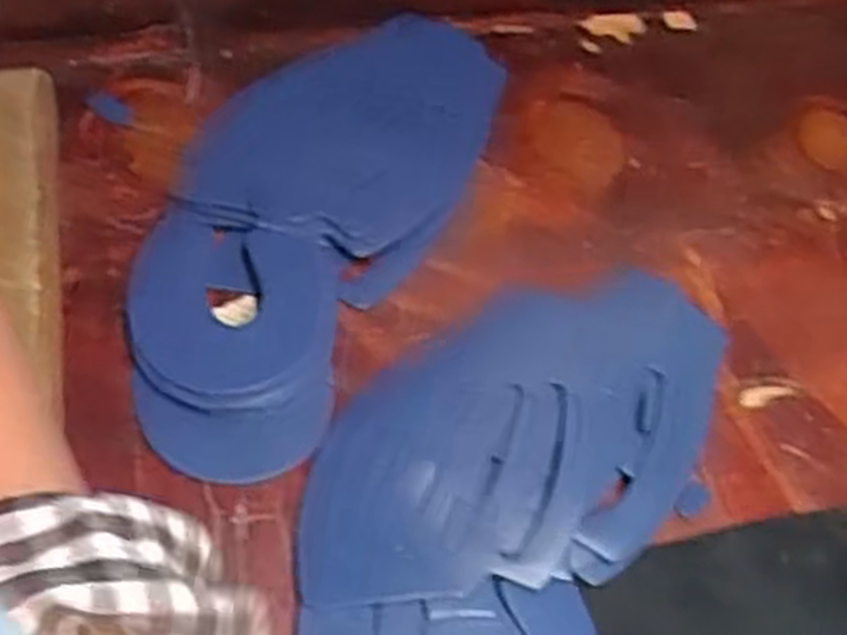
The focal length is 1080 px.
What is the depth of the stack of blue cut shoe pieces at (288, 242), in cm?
47.1
